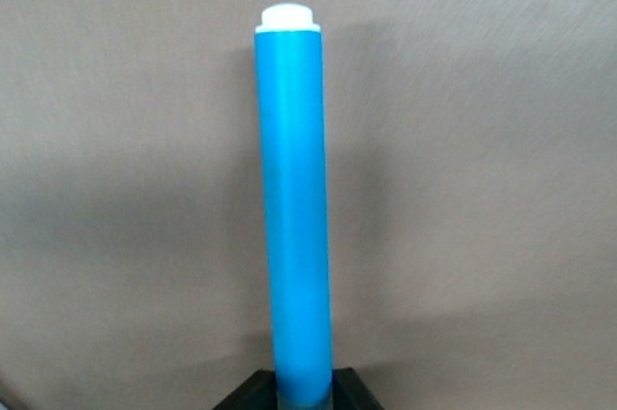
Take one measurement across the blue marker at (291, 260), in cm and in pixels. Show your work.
Physical span: about 1.5 cm
Endpoints: (268, 261), (326, 259)
Apparent span = sqrt((326 - 268)^2 + (261 - 259)^2) = 58 px
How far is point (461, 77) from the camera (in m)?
0.16
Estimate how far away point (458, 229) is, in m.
0.17
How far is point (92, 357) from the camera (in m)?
0.17
